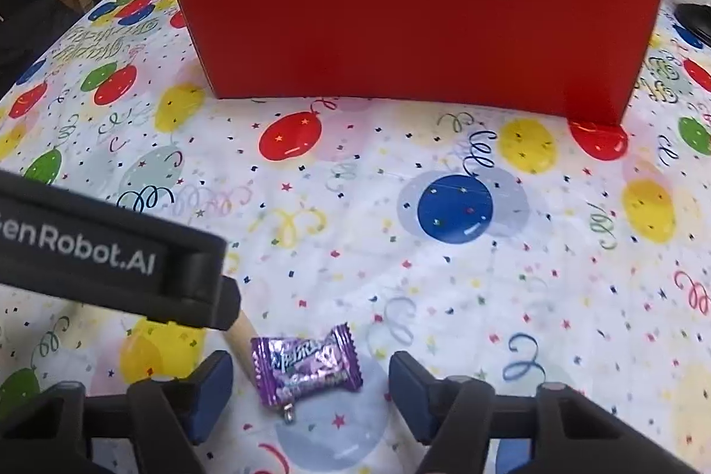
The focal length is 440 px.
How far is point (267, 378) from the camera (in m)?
0.172
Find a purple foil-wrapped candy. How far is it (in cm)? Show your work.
Location: (306, 367)
Edges: (254, 375), (357, 359)
Size in the image = √((357 - 254)² + (375 - 359)²) = 104 px
Real size ≈ 4.3 cm
Distance = focal length × real size / size in the image = 440 × 4.3 / 104 = 18.2 cm
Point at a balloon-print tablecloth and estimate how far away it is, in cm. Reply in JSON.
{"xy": [526, 282], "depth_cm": 19.0}
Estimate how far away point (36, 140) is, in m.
0.320
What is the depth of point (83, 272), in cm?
8.0
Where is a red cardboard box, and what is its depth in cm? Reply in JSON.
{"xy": [415, 32], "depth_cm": 21.5}
